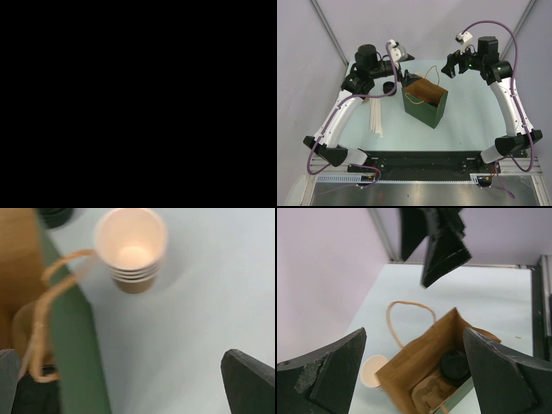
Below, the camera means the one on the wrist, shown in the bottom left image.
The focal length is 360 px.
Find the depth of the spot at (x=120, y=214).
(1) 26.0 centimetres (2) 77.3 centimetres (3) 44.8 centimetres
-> 3
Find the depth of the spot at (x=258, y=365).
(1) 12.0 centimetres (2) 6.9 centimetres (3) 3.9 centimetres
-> 1
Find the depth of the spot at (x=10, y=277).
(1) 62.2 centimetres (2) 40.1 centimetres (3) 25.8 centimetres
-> 2
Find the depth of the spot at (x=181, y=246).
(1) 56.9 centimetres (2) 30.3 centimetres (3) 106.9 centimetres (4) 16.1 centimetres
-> 1
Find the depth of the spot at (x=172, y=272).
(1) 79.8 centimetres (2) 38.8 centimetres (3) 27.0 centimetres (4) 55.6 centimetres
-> 4
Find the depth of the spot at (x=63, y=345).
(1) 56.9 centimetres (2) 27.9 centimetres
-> 2
